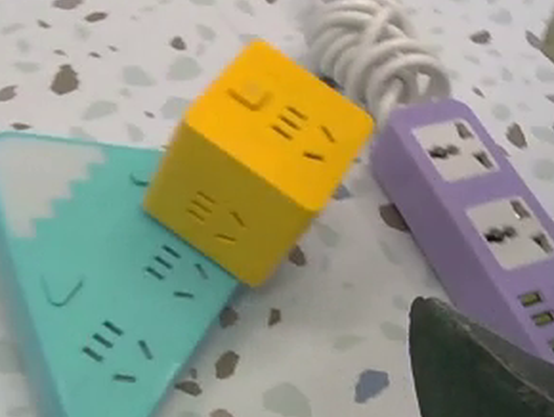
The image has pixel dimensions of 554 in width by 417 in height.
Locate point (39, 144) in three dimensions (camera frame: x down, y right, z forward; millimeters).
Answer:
(-26, -97, 297)

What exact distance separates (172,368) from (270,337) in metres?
0.06

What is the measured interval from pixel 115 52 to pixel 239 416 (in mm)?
223

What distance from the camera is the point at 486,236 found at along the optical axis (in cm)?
33.3

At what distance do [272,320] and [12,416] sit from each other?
113mm

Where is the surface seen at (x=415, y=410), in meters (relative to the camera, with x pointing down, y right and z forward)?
(0.083, 0.056, 0.311)

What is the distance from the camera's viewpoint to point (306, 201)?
255mm

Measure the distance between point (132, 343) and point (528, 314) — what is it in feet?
0.53

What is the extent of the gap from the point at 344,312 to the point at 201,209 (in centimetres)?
9.4

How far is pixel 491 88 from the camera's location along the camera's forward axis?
18.27 inches

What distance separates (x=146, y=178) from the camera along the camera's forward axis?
0.30 metres

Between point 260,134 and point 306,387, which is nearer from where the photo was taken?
point 260,134

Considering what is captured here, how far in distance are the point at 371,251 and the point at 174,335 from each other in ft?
0.40

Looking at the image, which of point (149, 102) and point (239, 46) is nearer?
point (149, 102)

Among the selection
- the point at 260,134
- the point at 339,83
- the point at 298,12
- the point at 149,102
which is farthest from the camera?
the point at 298,12

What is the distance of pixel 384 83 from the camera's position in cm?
38.6

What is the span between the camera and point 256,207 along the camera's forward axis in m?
0.26

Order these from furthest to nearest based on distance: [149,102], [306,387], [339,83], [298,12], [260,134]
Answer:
[298,12] → [339,83] → [149,102] → [306,387] → [260,134]

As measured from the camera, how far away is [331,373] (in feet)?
1.03

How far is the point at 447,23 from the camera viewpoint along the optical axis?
0.50 metres

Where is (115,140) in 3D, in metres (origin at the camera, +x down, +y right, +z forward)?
(-0.034, -0.082, 0.373)

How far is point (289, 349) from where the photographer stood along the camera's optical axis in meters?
0.32

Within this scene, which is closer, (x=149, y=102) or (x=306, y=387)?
(x=306, y=387)
